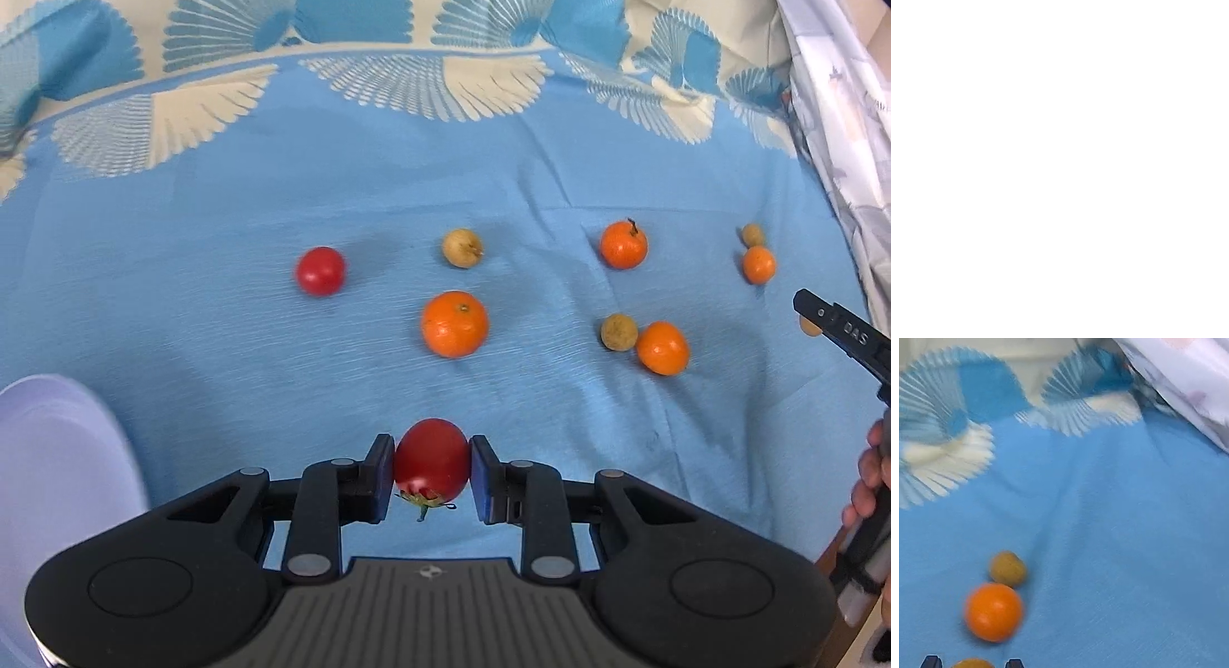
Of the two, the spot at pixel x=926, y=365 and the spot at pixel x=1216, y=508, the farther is the spot at pixel x=926, y=365.
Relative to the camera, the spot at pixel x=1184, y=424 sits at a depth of 23.8 inches.
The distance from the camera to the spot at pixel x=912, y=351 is 19.9 inches.
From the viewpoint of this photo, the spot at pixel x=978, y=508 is 14.7 inches away.
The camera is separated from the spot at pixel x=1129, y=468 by 17.4 inches.
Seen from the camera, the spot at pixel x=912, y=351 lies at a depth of 19.9 inches.
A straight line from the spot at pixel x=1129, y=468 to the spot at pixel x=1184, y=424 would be 8.8 inches long.
